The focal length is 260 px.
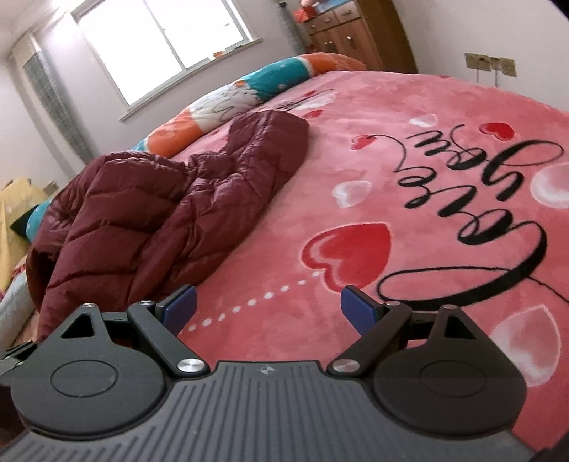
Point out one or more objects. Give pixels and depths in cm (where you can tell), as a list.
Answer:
- blanket (391, 141): 29.3 cm
- jacket (160, 213)

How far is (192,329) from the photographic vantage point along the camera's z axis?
8.34 inches

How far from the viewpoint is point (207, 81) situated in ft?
6.321

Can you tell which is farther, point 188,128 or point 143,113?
point 143,113

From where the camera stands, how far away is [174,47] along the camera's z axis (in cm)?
175.6

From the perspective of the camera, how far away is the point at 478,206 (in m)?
0.170

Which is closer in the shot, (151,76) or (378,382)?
(378,382)

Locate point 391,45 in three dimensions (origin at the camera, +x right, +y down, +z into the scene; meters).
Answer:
(0.662, -1.179, 1.202)

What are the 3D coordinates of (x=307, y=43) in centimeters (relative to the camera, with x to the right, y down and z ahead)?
(21.0, -171.9, 186.6)

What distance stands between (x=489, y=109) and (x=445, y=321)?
363mm

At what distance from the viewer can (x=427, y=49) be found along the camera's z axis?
3.739 feet

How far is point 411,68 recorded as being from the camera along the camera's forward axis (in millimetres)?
1332

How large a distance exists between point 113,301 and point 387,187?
288mm

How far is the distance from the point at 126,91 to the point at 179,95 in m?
0.536

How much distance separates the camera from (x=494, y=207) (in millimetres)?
161

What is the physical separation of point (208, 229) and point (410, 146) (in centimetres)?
24.4

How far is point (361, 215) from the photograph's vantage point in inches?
8.97

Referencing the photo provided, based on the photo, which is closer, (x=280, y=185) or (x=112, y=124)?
(x=280, y=185)
